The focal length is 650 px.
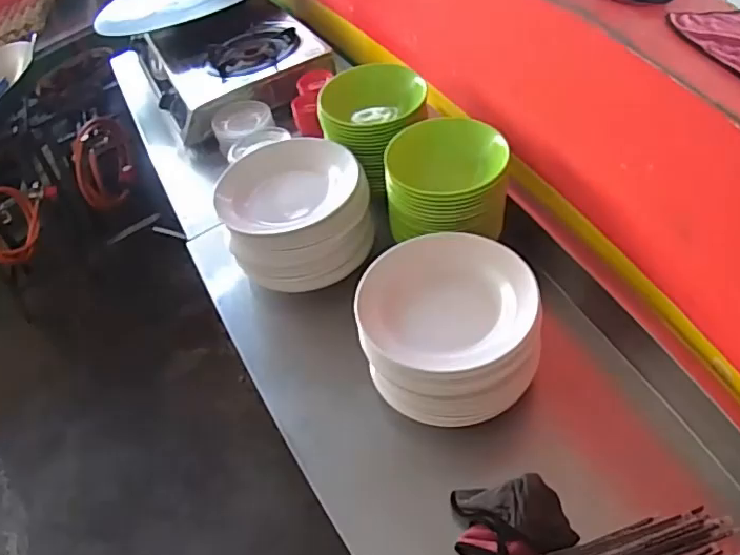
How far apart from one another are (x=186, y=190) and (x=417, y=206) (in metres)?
0.598

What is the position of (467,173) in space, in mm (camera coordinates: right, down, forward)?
(135, -150, 905)

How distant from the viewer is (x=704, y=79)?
2.052 ft

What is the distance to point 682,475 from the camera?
73.4 centimetres

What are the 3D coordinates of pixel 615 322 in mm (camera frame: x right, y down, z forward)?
(362, 61, 907)

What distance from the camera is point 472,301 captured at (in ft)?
2.594

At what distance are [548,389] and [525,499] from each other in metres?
0.206

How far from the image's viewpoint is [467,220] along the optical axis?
96.4 centimetres

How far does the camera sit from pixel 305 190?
0.988 metres

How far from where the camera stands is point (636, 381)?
2.743 feet

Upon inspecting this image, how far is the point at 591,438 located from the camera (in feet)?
2.642

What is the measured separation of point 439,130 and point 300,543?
3.451 ft

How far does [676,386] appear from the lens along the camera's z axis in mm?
811

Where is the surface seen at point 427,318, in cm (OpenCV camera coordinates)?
(7.1, 5.1, 79.4)

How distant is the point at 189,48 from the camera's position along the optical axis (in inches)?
59.73
